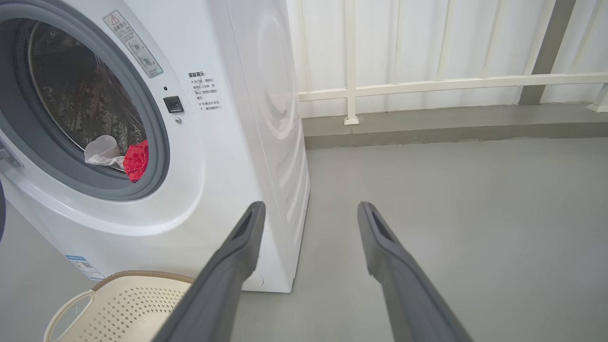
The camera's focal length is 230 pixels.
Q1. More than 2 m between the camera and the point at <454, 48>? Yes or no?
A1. No

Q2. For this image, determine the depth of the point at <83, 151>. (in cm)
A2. Approx. 48.4 cm

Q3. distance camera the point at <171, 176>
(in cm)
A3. Approx. 39.4 cm

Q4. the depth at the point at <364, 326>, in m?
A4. Approx. 0.487 m

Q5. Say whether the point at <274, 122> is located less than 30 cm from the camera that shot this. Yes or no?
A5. No

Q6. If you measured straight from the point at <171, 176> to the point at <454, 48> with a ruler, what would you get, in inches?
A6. Approx. 50.4 in

